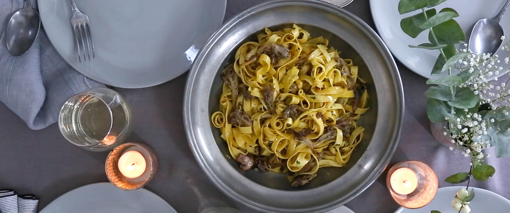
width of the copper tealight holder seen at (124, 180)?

Just about 7.0 cm.

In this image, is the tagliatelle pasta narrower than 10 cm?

no

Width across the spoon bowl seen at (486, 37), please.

Best guess: 4.8 cm.

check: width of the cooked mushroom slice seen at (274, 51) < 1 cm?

no

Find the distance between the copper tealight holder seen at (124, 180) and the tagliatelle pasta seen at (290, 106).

Roughly 27.2 cm in a straight line.

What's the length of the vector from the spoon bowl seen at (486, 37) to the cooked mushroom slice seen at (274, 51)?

Approximately 30.7 cm.

